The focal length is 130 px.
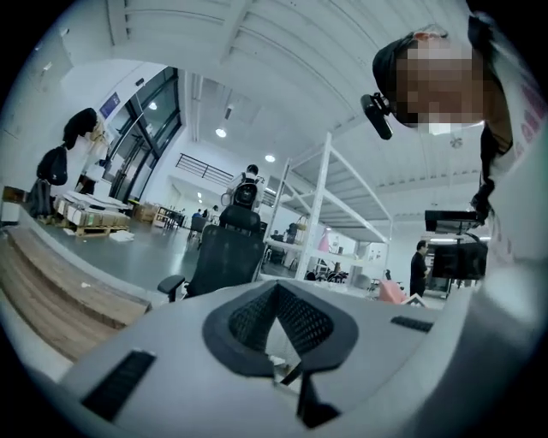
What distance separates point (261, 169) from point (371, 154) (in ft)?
19.992

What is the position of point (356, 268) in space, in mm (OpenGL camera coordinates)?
(1507, -973, -2027)

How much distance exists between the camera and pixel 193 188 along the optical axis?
589.4 cm

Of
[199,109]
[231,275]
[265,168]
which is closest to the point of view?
[231,275]

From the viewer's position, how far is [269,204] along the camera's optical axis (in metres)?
7.214

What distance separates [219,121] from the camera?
4.432 meters

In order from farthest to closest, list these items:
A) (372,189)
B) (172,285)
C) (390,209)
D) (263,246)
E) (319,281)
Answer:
(390,209) > (372,189) > (319,281) > (263,246) > (172,285)

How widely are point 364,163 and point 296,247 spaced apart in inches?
95.45

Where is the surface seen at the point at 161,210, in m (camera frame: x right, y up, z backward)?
(-4.661, 0.198, -4.226)

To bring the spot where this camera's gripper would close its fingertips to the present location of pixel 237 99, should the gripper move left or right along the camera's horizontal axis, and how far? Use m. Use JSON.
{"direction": "left", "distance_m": 1.289}

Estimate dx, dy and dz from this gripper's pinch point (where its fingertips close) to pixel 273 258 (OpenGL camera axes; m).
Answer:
(-0.060, -1.532, -4.431)

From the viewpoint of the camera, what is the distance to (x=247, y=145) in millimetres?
5678

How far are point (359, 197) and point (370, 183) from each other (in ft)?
5.325

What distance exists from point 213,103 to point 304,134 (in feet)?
14.231

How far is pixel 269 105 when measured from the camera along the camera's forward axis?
4.780 ft

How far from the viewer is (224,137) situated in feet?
17.654

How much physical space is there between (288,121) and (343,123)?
0.853 metres

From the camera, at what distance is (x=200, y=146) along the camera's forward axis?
5686 millimetres

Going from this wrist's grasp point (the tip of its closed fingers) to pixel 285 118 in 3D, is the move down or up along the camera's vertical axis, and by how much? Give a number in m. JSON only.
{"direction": "up", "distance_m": 1.551}

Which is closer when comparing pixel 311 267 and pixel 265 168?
pixel 311 267

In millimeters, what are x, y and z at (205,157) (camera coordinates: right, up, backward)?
(-3643, 3027, -5843)

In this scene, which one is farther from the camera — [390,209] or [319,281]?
[390,209]

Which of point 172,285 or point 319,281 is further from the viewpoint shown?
point 319,281

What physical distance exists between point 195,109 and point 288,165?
5.346 meters

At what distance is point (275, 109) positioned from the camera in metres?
1.526

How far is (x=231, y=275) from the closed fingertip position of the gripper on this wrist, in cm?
93.1

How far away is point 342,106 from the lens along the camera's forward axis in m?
1.279
